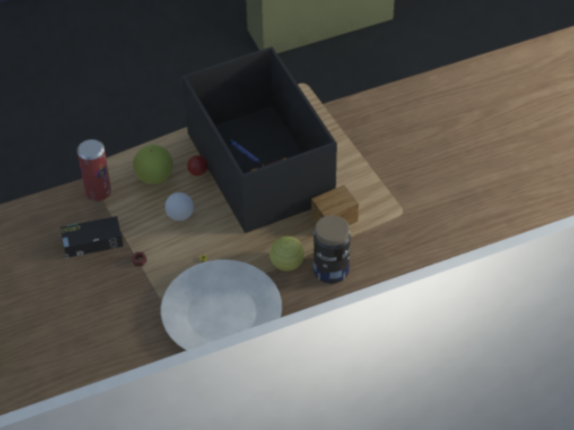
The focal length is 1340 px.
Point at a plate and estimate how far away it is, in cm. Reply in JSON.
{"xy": [218, 302], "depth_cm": 253.9}
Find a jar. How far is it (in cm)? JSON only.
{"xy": [331, 249], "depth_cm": 248.1}
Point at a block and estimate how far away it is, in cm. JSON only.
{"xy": [335, 205], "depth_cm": 262.2}
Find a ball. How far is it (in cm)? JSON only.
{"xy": [197, 165], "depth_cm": 271.7}
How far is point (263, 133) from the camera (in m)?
2.820
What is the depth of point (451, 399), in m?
2.553
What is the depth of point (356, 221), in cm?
266.5
